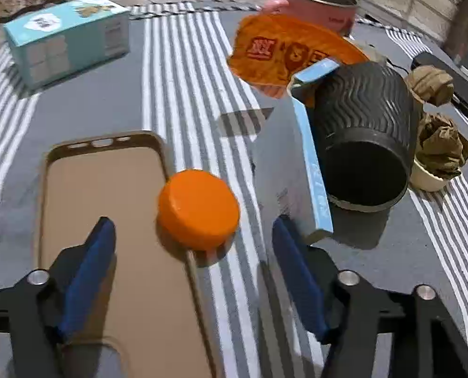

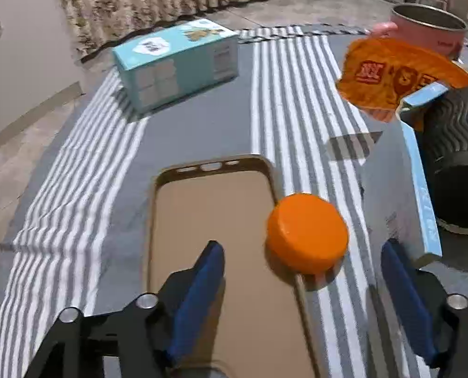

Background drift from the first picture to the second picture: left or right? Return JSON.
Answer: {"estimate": "right"}
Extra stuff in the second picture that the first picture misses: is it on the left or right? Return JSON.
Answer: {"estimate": "left"}
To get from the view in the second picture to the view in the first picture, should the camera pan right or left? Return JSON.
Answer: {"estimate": "right"}
